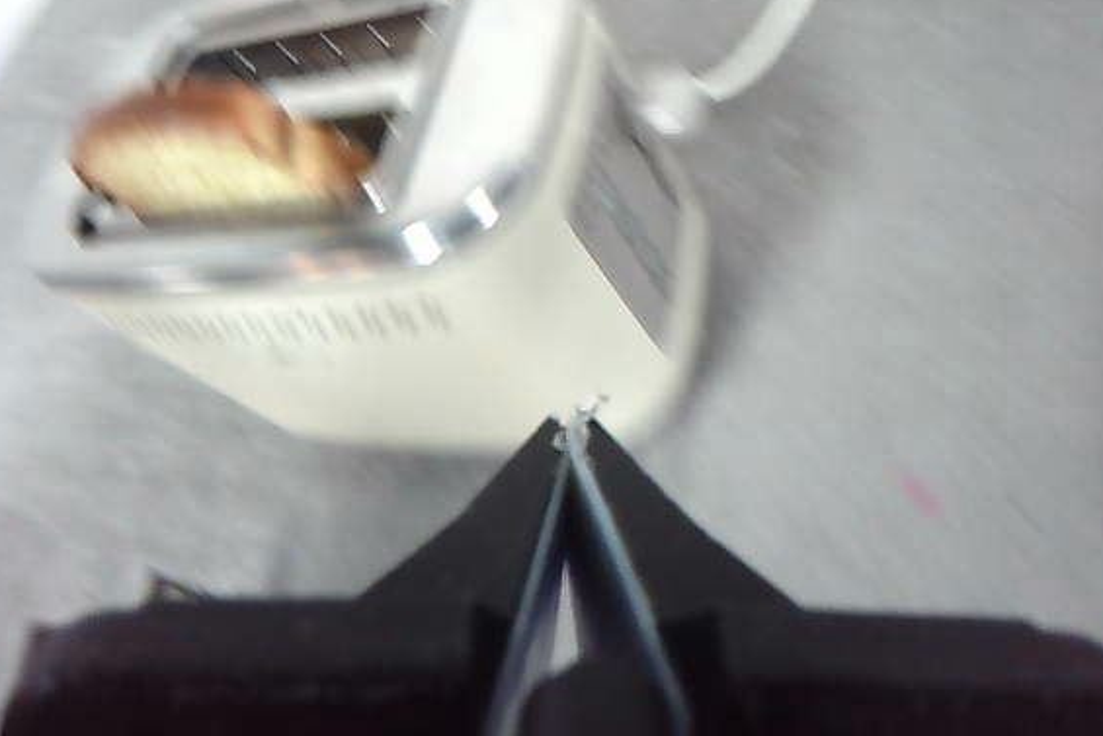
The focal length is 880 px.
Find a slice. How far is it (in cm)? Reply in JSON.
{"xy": [204, 145], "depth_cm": 28.4}
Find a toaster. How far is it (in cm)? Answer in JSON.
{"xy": [512, 276], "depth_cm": 29.6}
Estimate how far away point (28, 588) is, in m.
0.53
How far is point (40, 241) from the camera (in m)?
0.35
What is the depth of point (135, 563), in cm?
50.4
